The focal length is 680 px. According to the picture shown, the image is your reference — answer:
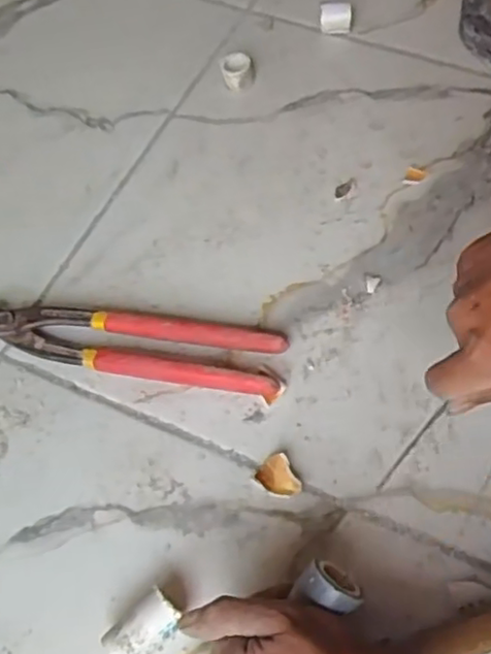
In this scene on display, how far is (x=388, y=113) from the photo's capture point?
1.920ft

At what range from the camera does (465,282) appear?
1.114 ft

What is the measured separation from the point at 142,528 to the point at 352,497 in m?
0.134

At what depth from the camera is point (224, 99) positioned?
608 mm

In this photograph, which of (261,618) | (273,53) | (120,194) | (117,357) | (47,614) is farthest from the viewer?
(273,53)

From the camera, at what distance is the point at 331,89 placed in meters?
0.599

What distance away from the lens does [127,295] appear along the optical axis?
514 mm

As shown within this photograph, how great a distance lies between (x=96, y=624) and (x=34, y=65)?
0.483m

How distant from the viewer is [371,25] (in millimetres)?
637

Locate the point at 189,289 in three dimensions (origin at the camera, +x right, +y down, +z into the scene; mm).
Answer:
(-41, -27, 512)

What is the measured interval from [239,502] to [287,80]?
374mm

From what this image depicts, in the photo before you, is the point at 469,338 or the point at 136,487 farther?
the point at 136,487

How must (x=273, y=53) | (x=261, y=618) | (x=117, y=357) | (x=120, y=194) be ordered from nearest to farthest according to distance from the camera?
1. (x=261, y=618)
2. (x=117, y=357)
3. (x=120, y=194)
4. (x=273, y=53)

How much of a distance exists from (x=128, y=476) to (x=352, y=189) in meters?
0.279

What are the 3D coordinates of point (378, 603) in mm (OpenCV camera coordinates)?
(77, 162, 384)

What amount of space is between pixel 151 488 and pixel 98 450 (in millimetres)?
45

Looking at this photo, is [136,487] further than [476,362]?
Yes

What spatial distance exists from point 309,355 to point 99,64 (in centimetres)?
34.1

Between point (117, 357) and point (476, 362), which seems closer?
point (476, 362)

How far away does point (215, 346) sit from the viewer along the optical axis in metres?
0.481

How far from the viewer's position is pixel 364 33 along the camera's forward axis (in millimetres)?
635

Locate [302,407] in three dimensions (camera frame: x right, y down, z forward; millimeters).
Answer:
(39, 55, 458)

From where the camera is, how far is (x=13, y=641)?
1.306 feet
